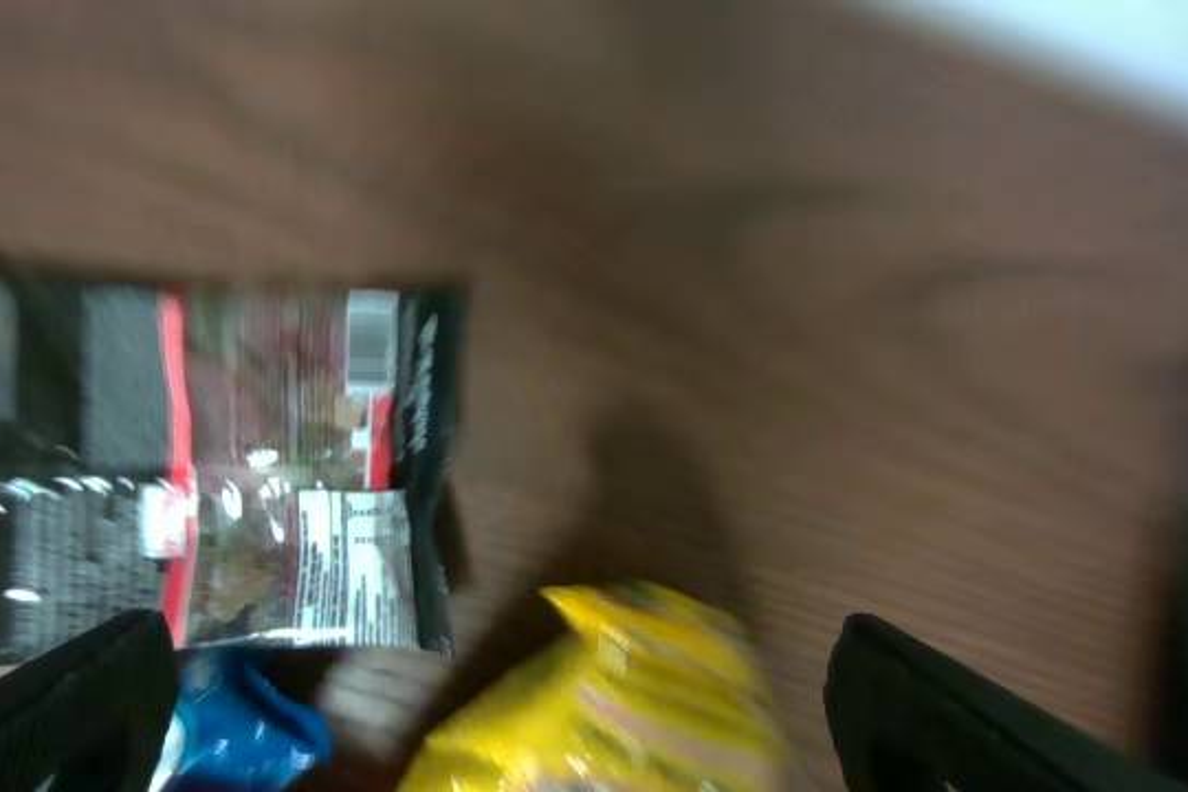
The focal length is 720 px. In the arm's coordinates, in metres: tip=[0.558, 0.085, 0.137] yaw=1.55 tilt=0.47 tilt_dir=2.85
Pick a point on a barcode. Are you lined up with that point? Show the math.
Barcode: pixel (370, 304)
Spot straight below the gripper: (435, 497)
Offset right in the image ≈ -0.021 m
Offset up in the image ≈ 0.062 m
Image right, in the arm's axes = (cos(yaw), sin(yaw)) = (cos(1.55), sin(1.55)) = (0.021, 1.000)
Image up, in the arm's axes = (-sin(yaw), cos(yaw)) = (-1.000, 0.021)
Move = offset right * image right + offset up * image up = -0.021 * (0.021, 1.000) + 0.062 * (-1.000, 0.021) = (-0.062, -0.020) m
Target = tip + move = (0.558, 0.085) + (-0.062, -0.020) = (0.496, 0.065) m
Length of the move = sqrt((-0.062)^2 + (-0.020)^2) = 0.065 m
Lined up (within 0.02 m)? 0.065 >= 0.02, so no
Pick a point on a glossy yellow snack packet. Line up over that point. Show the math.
Glossy yellow snack packet: pixel (630, 711)
Spot straight below the gripper: (435, 497)
Offset right in the image ≈ 0.043 m
Offset up in the image ≈ -0.041 m
Image right, in the arm's axes = (cos(yaw), sin(yaw)) = (cos(1.55), sin(1.55)) = (0.021, 1.000)
Image up, in the arm's axes = (-sin(yaw), cos(yaw)) = (-1.000, 0.021)
Move = offset right * image right + offset up * image up = 0.043 * (0.021, 1.000) + (-0.041) * (-1.000, 0.021) = (0.042, 0.042) m
Target = tip + move = (0.558, 0.085) + (0.042, 0.042) = (0.600, 0.127) m
Length of the move = sqrt(0.042^2 + 0.042^2) = 0.059 m
Already lined up (within 0.02 m)? 0.059 >= 0.02, so no
